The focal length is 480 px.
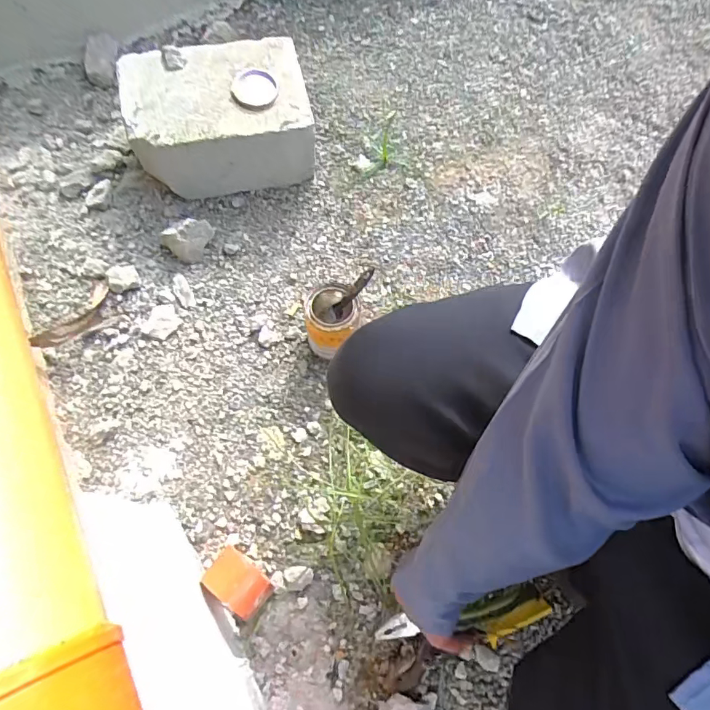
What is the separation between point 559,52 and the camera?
39.74 inches

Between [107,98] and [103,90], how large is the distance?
17 millimetres

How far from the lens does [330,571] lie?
650 mm

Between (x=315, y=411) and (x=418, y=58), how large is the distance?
0.740 m

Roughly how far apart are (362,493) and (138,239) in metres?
0.558

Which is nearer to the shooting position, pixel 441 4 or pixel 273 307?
pixel 273 307

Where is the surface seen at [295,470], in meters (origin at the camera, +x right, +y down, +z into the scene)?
(-0.087, 0.167, 0.695)

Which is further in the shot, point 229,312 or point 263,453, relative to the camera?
point 229,312

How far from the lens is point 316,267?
31.96 inches

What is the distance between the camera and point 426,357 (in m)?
0.421

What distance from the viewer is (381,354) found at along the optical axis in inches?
17.06

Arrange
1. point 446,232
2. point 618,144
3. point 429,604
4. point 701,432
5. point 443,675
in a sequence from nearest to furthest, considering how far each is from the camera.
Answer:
point 701,432
point 429,604
point 443,675
point 446,232
point 618,144

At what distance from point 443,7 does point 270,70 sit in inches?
18.92

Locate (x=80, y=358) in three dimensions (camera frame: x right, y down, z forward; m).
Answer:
(-0.411, 0.005, 0.719)

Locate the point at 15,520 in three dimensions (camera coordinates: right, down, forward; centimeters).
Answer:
(-14.3, 7.0, 20.2)

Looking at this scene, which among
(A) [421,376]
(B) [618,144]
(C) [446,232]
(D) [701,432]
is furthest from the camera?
(B) [618,144]

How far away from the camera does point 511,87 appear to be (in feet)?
3.182

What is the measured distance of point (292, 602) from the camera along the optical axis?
0.633 meters

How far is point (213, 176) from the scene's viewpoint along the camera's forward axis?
0.787 m

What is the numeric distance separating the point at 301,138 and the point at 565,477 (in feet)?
2.147

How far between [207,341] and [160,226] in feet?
0.772

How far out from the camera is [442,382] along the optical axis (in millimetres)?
409

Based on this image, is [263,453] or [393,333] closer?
[393,333]
